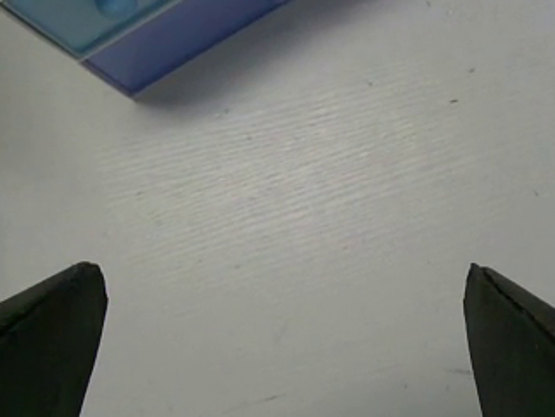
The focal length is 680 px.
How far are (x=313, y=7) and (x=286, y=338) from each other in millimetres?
206

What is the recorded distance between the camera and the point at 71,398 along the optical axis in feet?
0.438

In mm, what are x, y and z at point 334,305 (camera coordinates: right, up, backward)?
(34, -58, -406)

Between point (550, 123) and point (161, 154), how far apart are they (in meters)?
0.240

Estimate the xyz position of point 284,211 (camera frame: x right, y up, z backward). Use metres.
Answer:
(0.005, -0.002, -0.416)

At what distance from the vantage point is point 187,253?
422 mm

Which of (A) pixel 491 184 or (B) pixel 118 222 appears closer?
(A) pixel 491 184

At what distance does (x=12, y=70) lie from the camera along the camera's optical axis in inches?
17.81

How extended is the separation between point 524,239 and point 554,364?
31.7cm

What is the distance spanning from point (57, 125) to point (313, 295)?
19.8 cm

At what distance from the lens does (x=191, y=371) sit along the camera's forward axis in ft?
1.358

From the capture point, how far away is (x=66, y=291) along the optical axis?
0.131 metres

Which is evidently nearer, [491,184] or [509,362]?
[509,362]

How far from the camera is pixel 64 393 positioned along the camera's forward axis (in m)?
0.129

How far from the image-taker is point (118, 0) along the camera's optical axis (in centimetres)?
31.8

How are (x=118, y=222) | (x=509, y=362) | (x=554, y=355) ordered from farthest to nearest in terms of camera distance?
(x=118, y=222), (x=509, y=362), (x=554, y=355)

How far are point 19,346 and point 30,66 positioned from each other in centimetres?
37.9

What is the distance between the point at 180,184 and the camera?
0.427m

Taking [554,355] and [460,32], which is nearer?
[554,355]

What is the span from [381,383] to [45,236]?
8.99 inches

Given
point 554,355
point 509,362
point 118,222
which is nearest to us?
point 554,355

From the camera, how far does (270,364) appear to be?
1.337ft

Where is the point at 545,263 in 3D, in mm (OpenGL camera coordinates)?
(158, -33, -390)
